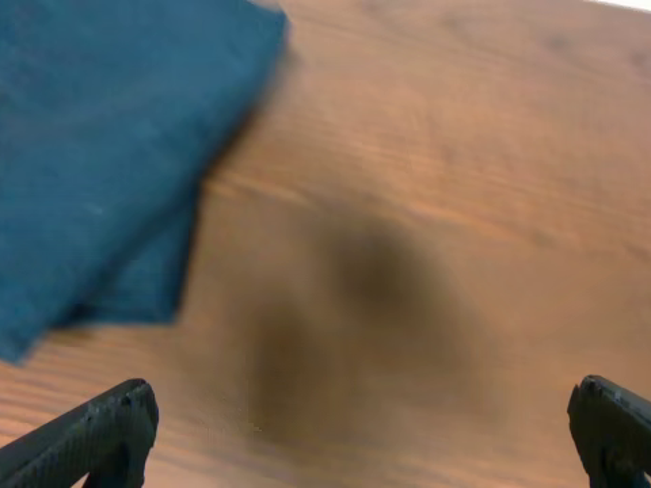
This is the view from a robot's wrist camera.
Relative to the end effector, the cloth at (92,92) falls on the left.
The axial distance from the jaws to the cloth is 20.7 cm.
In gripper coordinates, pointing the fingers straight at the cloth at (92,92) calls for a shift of 16.6 cm left and 3.8 cm up.
